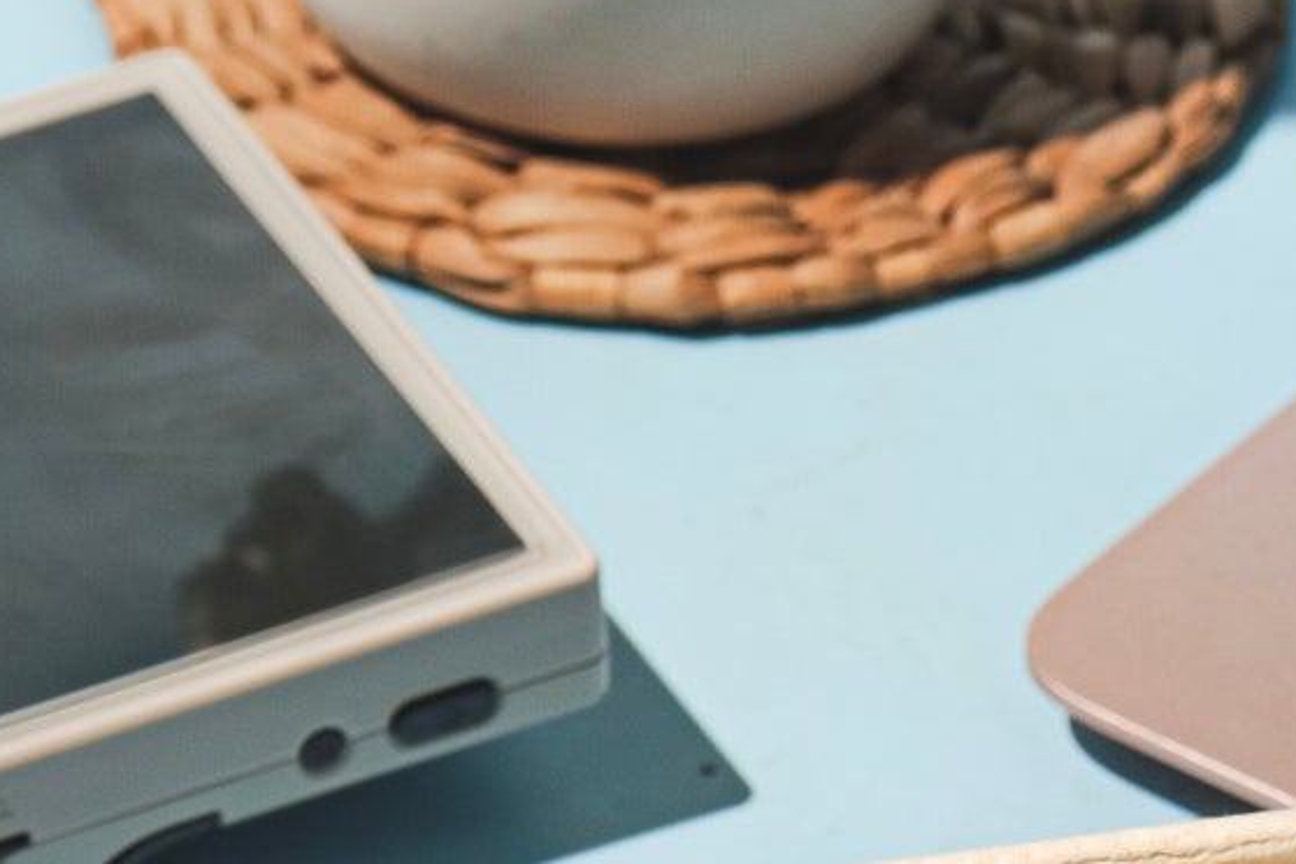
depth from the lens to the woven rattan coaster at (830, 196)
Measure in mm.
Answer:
610 millimeters
